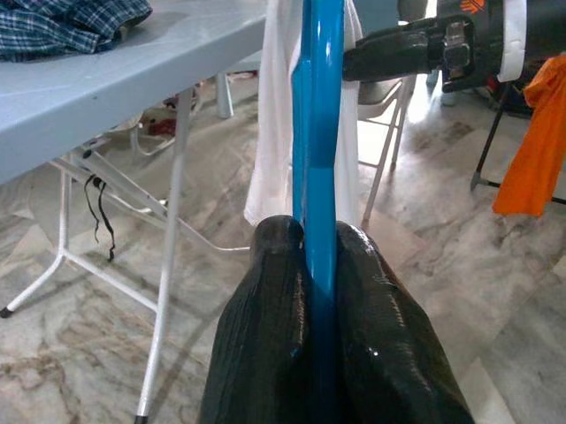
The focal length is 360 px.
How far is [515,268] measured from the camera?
43.81 inches

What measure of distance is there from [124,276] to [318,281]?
1.173 m

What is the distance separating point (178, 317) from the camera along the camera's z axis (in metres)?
0.990

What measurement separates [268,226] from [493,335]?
1.066 meters

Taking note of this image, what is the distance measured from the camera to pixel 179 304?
102.3cm

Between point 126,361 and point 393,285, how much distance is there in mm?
1003

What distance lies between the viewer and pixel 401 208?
1.348 meters

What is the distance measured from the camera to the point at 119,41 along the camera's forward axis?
1.559 feet

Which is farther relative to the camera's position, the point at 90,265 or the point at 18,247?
the point at 18,247

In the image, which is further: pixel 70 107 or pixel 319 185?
pixel 70 107

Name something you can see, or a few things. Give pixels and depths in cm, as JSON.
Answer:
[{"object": "blue bar", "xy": [318, 132], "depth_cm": 7.6}]

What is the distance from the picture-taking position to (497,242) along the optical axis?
1203mm

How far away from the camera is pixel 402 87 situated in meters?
1.234

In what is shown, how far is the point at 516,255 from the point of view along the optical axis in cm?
115.6

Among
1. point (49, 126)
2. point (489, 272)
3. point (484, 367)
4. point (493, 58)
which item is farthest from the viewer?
point (489, 272)

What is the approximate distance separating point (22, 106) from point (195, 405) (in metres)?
0.728

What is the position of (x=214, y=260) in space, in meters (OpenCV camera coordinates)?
(-0.228, 0.156, 1.151)

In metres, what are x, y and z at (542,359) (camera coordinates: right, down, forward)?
(0.646, 0.370, 0.888)
